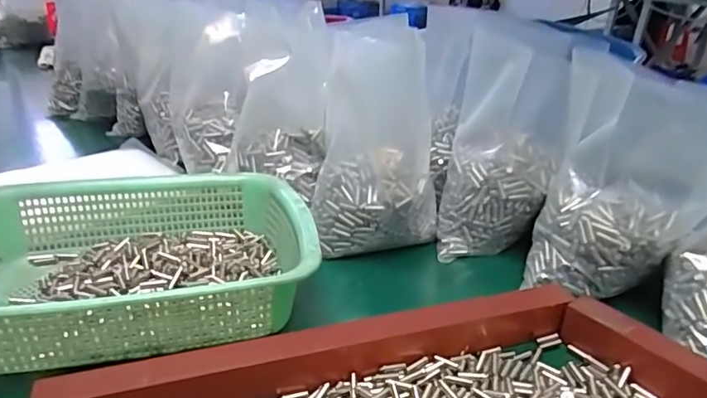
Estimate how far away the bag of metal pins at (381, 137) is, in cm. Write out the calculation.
Edge pixels: (360, 20), (375, 252)
Physical size ≈ 24.0 cm
Size in the image = √((375 − 360)² + (252 − 20)²) = 232 px
Focal length ≈ 520 px
Depth = focal length × physical size ÷ size in the image = 520 × 24.0 ÷ 232 = 53.8 cm
